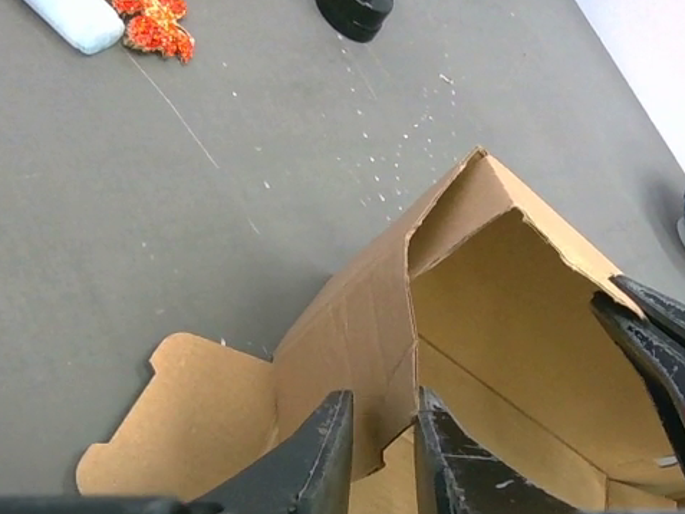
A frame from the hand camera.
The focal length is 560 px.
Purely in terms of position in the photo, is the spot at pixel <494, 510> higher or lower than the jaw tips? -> lower
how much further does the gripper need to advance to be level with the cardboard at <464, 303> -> around 6.8 centimeters
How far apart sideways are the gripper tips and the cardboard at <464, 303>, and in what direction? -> right by 3.2 centimeters
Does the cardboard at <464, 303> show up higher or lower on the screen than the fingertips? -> higher
